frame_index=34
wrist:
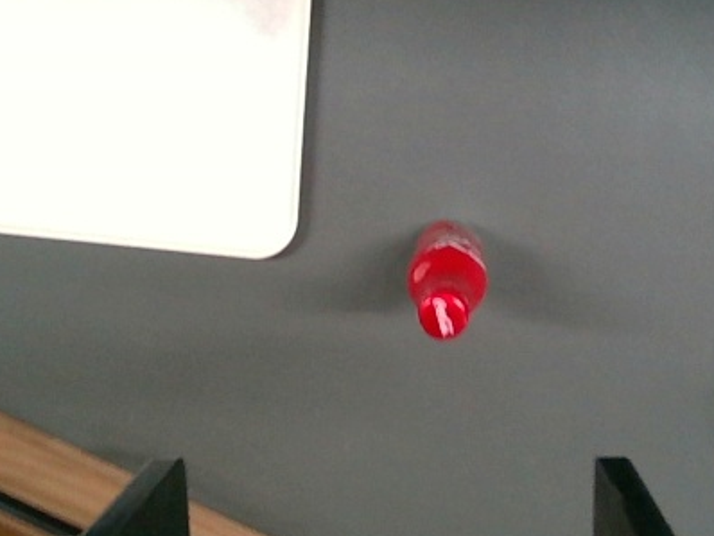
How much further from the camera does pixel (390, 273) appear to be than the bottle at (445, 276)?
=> I'd say 15.5 cm.
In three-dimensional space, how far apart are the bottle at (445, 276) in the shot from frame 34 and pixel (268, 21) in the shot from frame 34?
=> About 25.9 cm, straight-line.
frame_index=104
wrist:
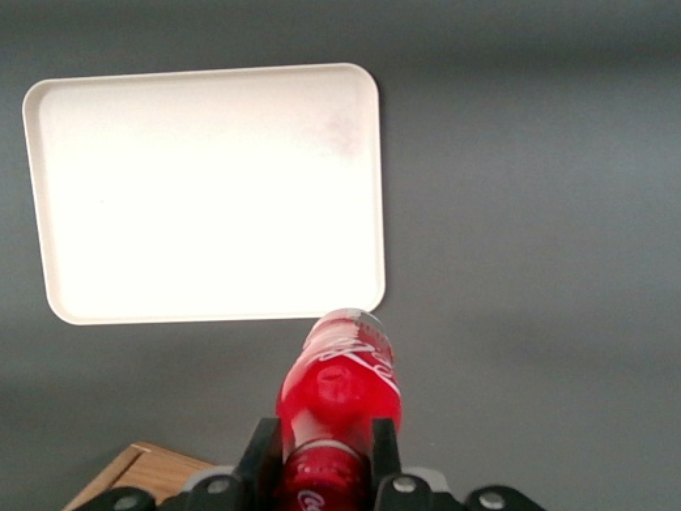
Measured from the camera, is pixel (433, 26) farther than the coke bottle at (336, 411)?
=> yes
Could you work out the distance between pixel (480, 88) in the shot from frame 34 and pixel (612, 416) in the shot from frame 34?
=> About 29.2 cm apart.
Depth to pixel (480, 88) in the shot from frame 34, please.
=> Looks like 52.1 cm.
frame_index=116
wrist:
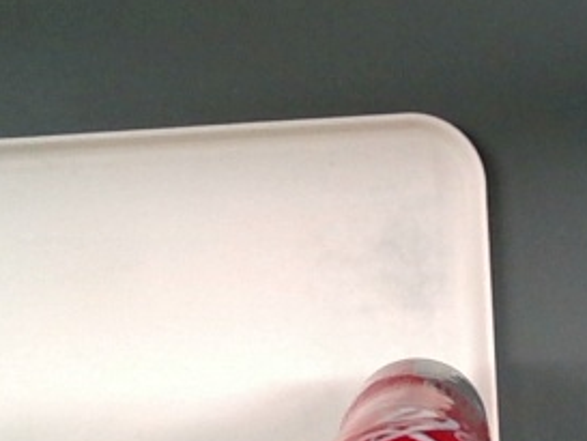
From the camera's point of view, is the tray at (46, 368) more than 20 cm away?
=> yes
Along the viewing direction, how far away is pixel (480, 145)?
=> Somewhere near 39.5 cm.
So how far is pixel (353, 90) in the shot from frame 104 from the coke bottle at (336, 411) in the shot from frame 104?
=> About 42.9 cm, straight-line.
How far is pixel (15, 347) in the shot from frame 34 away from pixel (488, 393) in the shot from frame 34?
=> It's about 40.2 cm.
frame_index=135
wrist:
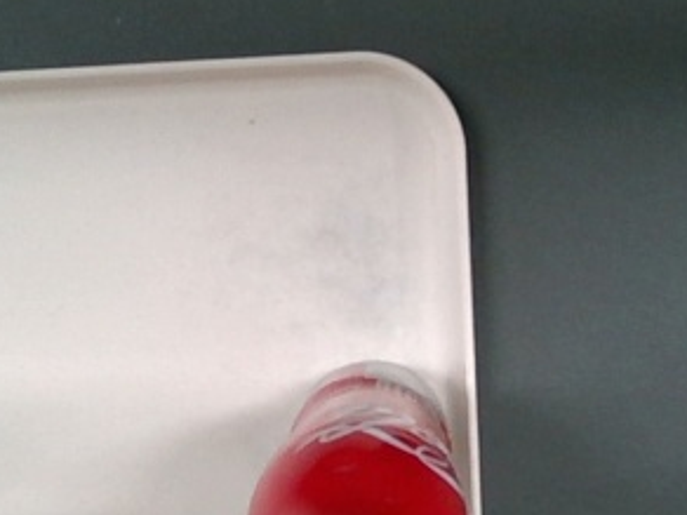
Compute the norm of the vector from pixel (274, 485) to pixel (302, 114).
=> Around 15.3 cm.
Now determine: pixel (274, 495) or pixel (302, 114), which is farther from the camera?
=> Pixel (302, 114) is deeper.
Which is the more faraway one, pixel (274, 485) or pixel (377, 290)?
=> Pixel (377, 290) is the more distant one.
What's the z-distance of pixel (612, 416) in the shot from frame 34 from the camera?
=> It's 56.5 cm away.
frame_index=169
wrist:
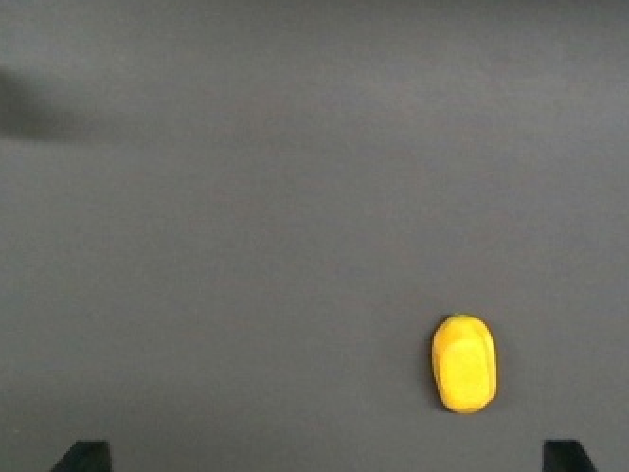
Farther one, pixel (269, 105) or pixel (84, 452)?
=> That's pixel (269, 105).
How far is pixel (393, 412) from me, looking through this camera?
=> 63.0 cm or so.
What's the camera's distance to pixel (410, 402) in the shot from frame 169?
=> It's about 62.9 cm away.
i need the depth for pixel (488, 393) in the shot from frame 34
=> The depth is 57.4 cm.
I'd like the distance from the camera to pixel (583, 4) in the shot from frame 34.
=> Estimated at 49.7 cm.
